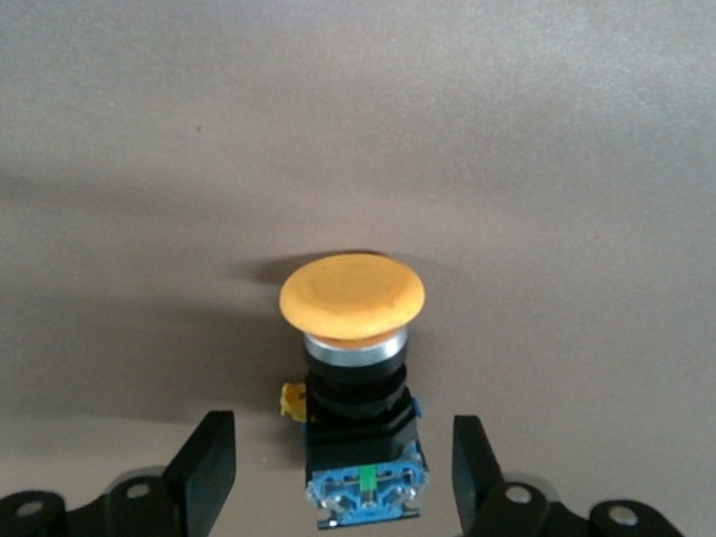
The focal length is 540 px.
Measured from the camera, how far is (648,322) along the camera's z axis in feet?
0.598

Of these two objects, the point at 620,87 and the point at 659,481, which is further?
the point at 659,481

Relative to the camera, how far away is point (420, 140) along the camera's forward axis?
0.150 m

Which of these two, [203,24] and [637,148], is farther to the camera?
[637,148]

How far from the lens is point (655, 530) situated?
100 millimetres

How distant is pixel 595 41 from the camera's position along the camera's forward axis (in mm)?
144

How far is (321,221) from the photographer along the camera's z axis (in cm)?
15.6

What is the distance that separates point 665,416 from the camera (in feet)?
0.653

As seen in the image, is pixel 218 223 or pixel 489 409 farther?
pixel 489 409

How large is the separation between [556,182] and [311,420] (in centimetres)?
10.0

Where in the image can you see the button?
(352, 374)

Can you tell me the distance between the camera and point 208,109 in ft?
0.463

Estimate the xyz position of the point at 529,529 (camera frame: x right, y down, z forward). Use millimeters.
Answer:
(32, 49, 101)

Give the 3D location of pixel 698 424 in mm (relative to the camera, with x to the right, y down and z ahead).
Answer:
(131, 60, 203)

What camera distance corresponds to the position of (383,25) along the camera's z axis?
0.451 feet

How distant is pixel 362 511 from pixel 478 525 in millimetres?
72

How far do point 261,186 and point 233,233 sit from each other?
16 mm

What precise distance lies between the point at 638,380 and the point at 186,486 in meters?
0.155
